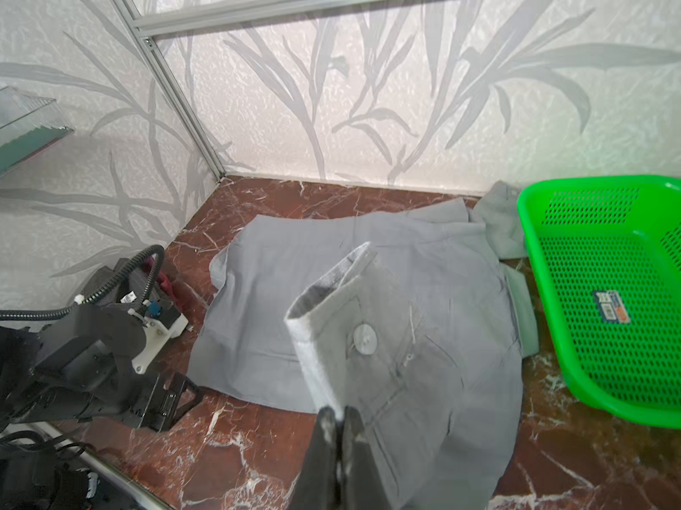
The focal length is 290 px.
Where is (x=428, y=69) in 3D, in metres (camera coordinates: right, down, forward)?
(0.170, -0.337, 0.562)

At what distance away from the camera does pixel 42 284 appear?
0.614m

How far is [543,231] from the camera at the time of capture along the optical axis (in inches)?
22.65

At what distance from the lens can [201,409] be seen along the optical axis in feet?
1.631

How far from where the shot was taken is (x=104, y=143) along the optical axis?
681 millimetres

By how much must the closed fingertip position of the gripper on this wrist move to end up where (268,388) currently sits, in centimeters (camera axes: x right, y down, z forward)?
(-12.3, 16.6, 40.2)

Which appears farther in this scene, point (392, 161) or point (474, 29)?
point (392, 161)

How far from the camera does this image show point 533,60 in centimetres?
50.0

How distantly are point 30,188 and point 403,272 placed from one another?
30.66 inches

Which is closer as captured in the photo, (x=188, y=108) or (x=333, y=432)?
(x=333, y=432)

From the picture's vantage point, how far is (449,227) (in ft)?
1.909

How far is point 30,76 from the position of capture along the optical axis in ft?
1.806

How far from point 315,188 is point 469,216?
411 millimetres

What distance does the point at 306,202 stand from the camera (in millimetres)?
785

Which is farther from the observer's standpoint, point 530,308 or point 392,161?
point 392,161

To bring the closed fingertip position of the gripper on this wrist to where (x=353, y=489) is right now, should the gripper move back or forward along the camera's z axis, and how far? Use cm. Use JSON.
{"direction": "back", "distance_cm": 3.2}

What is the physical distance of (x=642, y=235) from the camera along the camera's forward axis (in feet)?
1.751

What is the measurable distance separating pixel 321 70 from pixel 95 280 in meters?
0.678

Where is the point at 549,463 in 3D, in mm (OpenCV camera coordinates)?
(270, 252, 375)

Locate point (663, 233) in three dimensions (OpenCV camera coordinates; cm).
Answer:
(55.7, -3.6, 50.8)

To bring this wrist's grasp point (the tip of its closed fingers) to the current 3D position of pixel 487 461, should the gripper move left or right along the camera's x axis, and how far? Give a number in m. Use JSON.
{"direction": "right", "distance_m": 0.200}

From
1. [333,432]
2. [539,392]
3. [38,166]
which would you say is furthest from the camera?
[38,166]

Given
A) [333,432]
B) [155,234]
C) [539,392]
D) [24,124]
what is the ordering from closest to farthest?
1. [333,432]
2. [539,392]
3. [24,124]
4. [155,234]

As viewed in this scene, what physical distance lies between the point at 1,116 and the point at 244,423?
69.2 centimetres

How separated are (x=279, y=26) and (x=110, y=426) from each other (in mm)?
794

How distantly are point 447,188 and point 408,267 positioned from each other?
252mm

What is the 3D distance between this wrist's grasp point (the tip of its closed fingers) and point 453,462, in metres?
0.399
